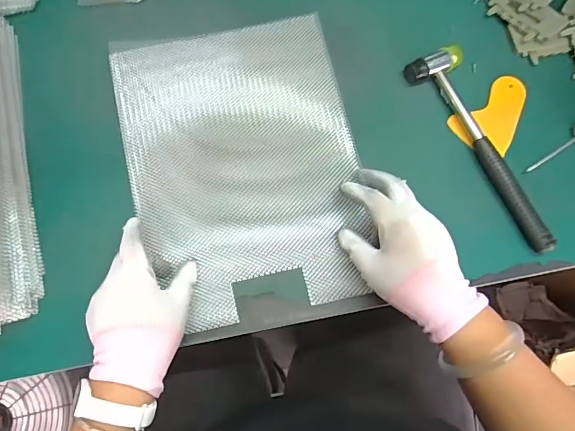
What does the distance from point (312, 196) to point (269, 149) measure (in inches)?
2.89

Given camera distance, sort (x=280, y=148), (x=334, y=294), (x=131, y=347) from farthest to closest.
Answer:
(x=280, y=148) > (x=334, y=294) > (x=131, y=347)

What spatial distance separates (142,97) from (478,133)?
366mm

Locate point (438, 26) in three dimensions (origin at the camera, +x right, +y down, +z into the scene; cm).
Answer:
(17.7, -22.4, 54.1)

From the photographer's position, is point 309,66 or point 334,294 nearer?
point 334,294

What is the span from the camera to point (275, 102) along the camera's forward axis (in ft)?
1.658

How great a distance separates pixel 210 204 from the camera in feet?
1.566

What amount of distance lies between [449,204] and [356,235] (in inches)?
6.31

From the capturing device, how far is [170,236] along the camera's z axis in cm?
45.4

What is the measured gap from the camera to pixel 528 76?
537 mm

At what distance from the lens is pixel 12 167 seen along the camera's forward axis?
17.29 inches

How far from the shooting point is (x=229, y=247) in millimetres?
468

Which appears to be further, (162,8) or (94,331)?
(162,8)

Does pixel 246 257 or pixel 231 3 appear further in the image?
pixel 231 3

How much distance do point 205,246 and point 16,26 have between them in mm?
351

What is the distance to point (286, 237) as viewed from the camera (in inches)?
18.87

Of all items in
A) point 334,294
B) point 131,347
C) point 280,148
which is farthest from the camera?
point 280,148

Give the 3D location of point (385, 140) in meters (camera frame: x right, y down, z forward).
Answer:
(0.118, -0.093, 0.560)

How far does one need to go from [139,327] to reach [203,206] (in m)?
0.148

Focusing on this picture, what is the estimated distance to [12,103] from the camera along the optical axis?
464mm

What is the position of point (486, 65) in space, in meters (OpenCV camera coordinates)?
(0.226, -0.173, 0.532)

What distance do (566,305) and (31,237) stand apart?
1172 mm

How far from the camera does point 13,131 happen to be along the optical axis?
0.456 m
